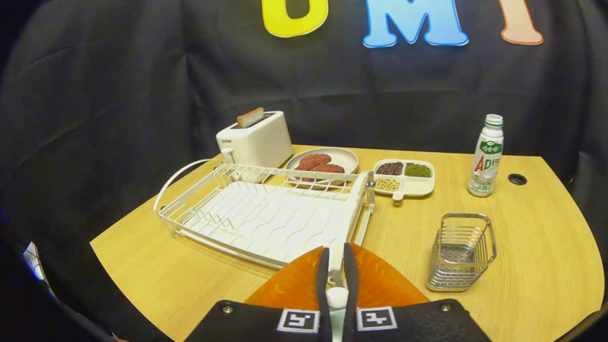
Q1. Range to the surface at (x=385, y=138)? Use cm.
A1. 77.7cm

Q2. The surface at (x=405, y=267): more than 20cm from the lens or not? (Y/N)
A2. Y

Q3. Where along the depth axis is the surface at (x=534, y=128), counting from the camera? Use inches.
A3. 19.9in

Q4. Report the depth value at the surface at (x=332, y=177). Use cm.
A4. 47.5cm

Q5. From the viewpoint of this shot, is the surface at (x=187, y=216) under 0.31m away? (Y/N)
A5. N

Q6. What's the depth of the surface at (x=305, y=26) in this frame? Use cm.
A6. 67.8cm

